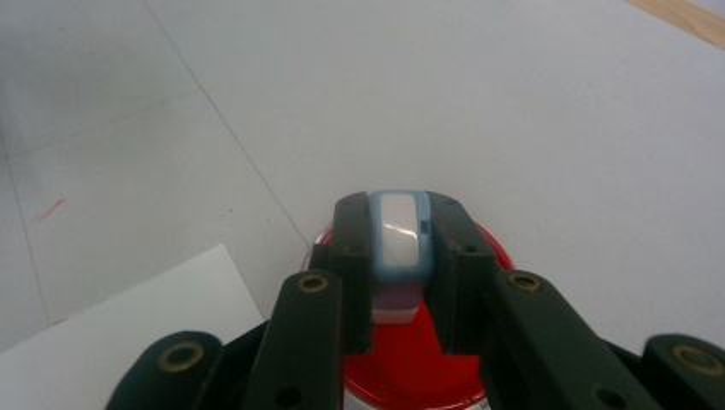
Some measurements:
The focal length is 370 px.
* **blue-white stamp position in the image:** (x=397, y=245)
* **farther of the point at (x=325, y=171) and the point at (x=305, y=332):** the point at (x=325, y=171)
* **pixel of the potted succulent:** not in view
